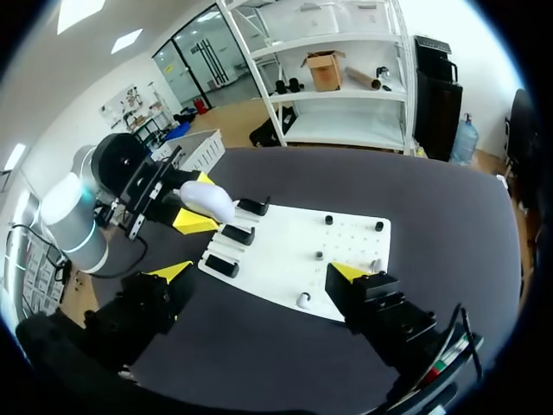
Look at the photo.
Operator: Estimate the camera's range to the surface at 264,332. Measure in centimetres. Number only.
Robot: 20.2
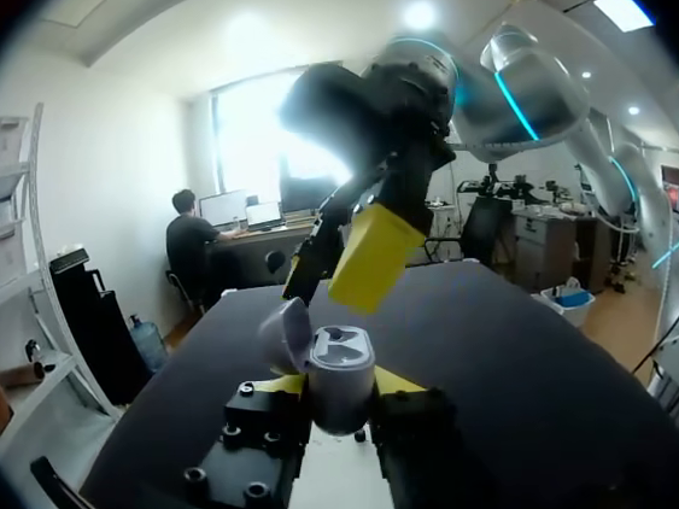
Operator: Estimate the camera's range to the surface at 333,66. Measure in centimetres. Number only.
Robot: 13.5
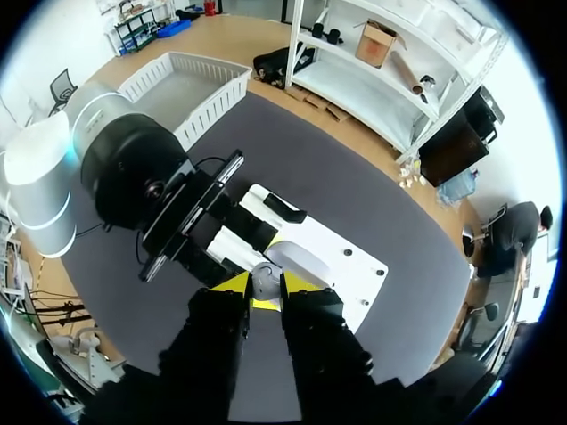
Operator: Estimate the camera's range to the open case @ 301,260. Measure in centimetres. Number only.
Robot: 11.0
